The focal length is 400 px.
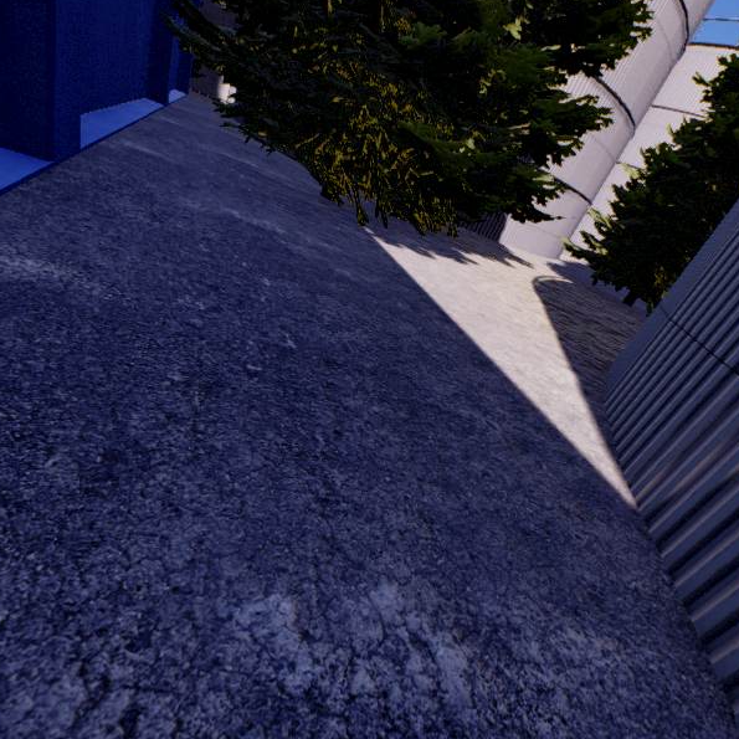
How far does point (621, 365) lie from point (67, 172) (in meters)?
6.04

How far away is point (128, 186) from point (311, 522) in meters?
4.28

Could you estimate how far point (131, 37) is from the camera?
834 centimetres

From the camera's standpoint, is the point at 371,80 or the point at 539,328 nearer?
the point at 539,328

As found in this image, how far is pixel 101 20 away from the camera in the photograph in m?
6.21

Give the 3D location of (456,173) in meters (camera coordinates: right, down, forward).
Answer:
(1.38, -3.11, 6.19)

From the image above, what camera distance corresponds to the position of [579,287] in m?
12.4

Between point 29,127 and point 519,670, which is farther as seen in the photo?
point 29,127

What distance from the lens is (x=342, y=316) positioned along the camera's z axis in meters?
3.38

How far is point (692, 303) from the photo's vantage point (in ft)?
10.8

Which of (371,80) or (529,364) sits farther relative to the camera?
(371,80)

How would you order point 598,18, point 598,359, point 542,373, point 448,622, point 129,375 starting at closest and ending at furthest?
point 448,622
point 129,375
point 542,373
point 598,359
point 598,18

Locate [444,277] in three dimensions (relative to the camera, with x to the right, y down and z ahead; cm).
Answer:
(117, -145, 617)

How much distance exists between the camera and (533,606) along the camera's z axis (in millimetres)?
1602

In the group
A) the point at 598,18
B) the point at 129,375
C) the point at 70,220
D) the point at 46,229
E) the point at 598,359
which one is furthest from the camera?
the point at 598,18

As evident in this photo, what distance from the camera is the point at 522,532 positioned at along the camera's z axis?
1.94 m

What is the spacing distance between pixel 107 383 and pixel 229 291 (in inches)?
54.0

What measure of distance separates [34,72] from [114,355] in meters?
3.30

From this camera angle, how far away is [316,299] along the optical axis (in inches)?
136

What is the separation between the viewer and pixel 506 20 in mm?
4877

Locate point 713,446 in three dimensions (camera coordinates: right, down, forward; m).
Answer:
(1.91, 0.42, 2.18)

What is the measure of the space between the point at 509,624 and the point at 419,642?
408 millimetres

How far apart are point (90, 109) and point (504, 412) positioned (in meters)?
7.96
